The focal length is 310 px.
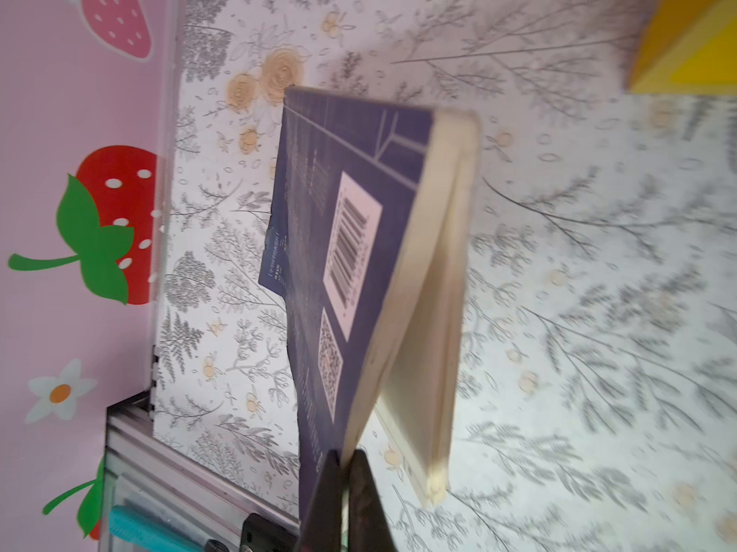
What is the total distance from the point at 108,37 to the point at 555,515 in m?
0.523

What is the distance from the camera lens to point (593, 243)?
0.198 m

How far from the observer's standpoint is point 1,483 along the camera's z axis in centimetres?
25.5

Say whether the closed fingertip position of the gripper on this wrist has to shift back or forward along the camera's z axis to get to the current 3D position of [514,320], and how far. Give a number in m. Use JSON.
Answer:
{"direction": "forward", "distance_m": 0.122}

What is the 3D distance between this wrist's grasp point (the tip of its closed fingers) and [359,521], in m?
0.029

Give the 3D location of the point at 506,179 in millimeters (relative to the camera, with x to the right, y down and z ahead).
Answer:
(88, -58, 210)

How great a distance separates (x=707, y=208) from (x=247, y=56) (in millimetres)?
326

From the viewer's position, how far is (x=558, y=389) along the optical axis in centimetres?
20.8

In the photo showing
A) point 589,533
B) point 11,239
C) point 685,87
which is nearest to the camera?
point 685,87

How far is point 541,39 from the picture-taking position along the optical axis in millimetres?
201

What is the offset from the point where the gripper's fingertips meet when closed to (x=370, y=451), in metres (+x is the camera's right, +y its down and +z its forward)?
(0.008, 0.081, 0.158)

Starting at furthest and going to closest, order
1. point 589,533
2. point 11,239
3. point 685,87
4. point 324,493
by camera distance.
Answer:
point 11,239
point 589,533
point 685,87
point 324,493

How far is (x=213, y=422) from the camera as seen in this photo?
298 mm

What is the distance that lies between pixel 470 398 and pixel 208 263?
0.252 metres

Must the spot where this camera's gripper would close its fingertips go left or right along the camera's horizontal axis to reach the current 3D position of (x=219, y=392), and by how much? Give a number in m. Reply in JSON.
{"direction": "left", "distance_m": 0.142}

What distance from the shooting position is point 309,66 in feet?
0.804

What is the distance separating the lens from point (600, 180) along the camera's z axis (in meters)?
0.196

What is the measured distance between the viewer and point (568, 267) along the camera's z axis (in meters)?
0.202

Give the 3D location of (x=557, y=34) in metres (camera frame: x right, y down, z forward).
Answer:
(0.111, -0.133, 0.198)

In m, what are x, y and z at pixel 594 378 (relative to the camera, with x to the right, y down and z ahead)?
(0.140, 0.060, 0.201)

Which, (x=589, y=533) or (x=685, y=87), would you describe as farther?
(x=589, y=533)

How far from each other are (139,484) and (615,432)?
466 mm

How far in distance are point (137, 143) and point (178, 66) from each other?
0.092 metres

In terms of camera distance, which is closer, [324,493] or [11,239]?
[324,493]

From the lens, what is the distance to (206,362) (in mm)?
295

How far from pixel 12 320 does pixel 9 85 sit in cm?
18.0
